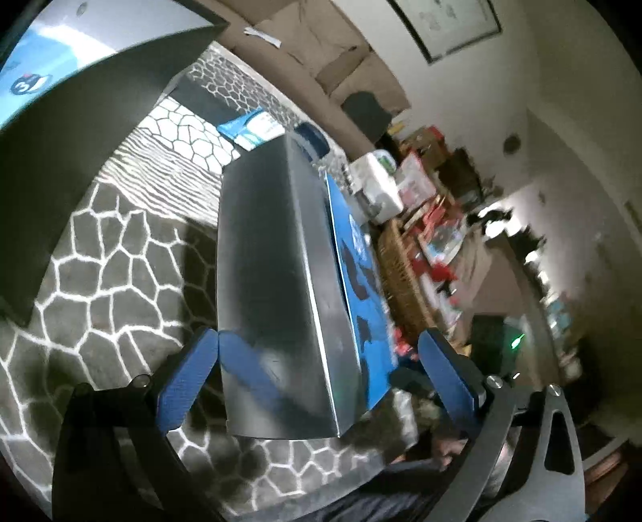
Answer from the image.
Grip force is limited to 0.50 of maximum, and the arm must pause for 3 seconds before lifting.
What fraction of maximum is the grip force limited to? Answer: The grip force is limited to 0.50 of maximum.
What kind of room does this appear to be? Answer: A cluttered living room
depth from camera for the surface at (442,93)
I need it in inches. Round it. Digits only. Answer: 67
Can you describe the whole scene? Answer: A gripper with blue pads reaches toward a dark box with a blue side, which rests on a grey and white patterned surface. Behind it are a wicker basket, a pile of assorted items and a brownish sofa with cushions. A framed picture hangs on the pale wall, and the view is tilted by a wide-angle lens.
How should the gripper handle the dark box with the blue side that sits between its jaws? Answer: Center the jaws on opposite sides of the box and close them gently so its walls don't get crushed.
